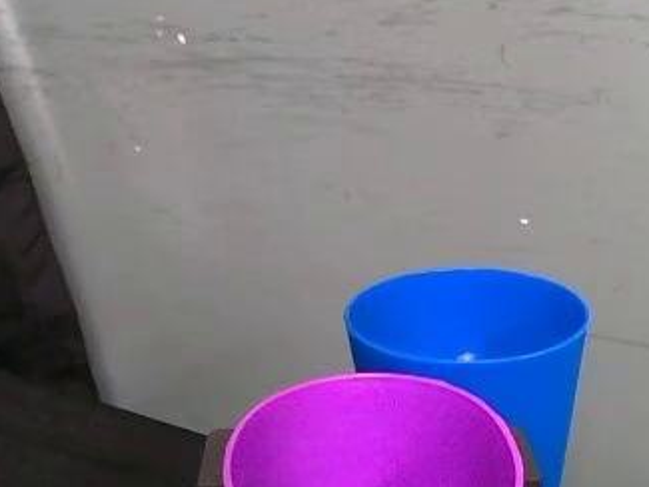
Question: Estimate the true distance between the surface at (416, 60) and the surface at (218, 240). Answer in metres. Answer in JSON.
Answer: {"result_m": 0.30}

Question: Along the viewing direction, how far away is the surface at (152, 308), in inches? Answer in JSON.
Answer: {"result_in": 35}

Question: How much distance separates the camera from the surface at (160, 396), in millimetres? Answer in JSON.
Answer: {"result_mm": 956}

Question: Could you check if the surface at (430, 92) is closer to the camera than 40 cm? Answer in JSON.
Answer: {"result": false}

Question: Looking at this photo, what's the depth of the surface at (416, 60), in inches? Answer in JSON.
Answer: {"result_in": 24}

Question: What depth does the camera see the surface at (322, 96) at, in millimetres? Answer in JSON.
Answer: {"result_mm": 658}

